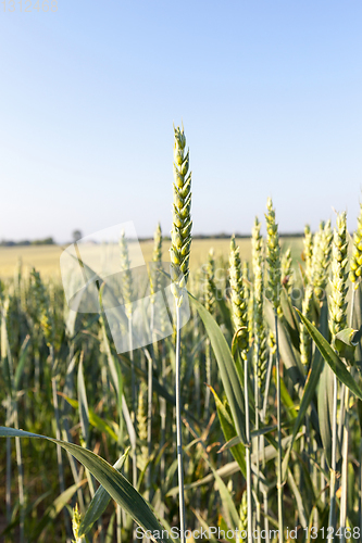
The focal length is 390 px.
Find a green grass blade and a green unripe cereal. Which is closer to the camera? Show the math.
Green grass blade: at (225, 367), depth ≈ 26.9 cm
Green unripe cereal: at (181, 218), depth ≈ 19.8 cm
Depths: 19.8 < 26.9
Answer: green unripe cereal
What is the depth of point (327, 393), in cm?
29.5
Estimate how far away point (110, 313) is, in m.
0.40
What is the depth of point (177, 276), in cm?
20.3
